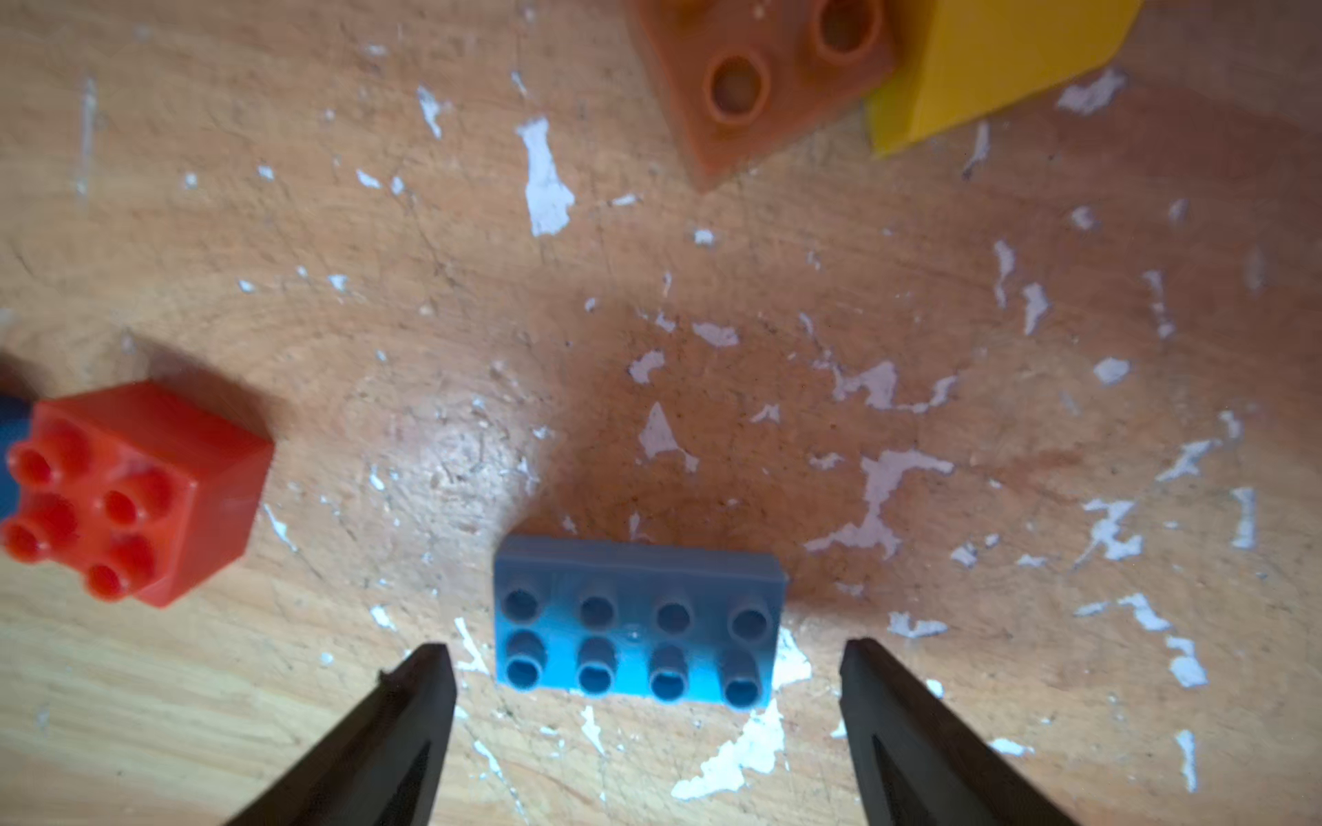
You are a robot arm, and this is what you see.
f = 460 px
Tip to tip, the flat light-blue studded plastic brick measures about 61mm.
